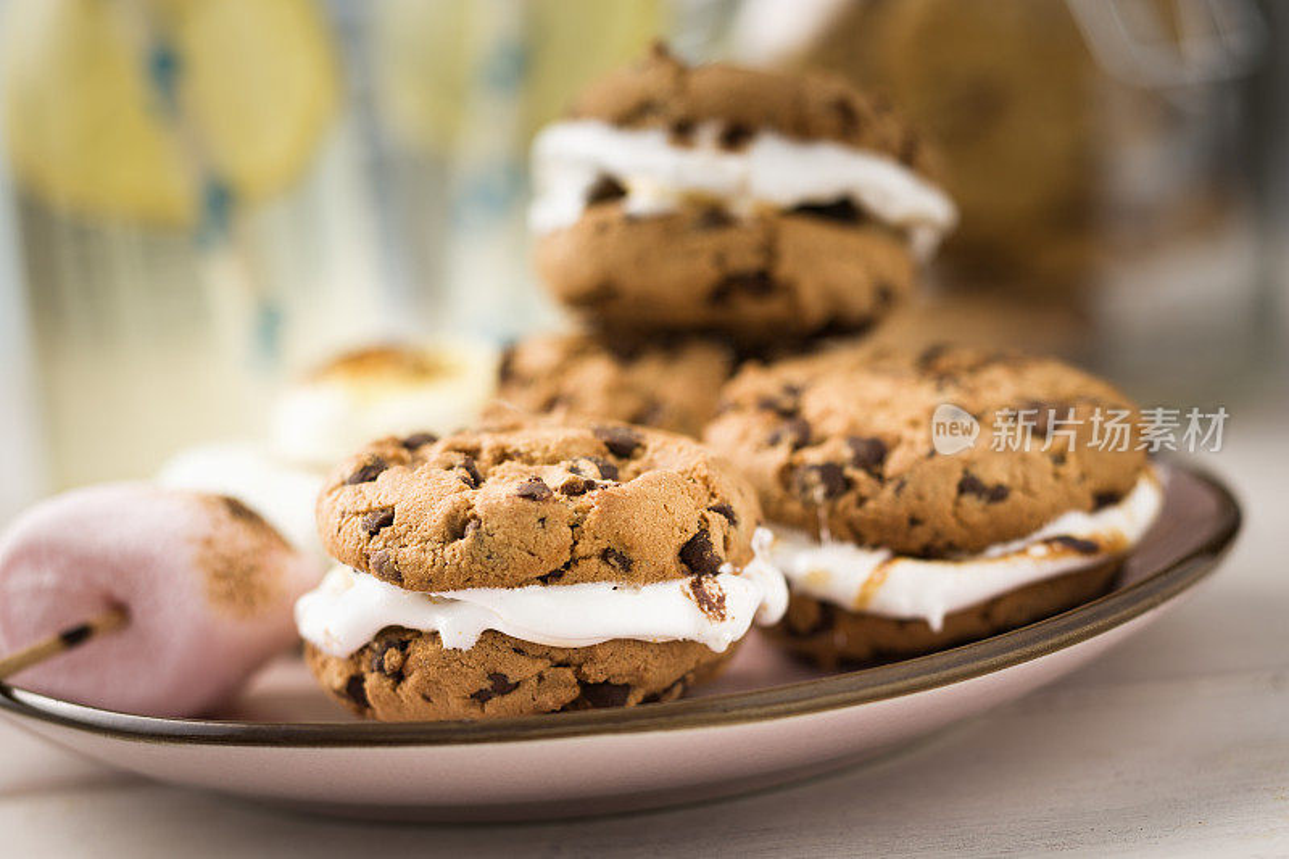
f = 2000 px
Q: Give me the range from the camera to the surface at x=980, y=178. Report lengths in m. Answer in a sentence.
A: The camera is 0.482 meters from the surface at x=980, y=178.
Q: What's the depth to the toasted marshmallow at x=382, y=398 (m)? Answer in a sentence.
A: It's about 0.390 meters away.
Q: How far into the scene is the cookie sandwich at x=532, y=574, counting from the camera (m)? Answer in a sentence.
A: It's 0.264 meters away.
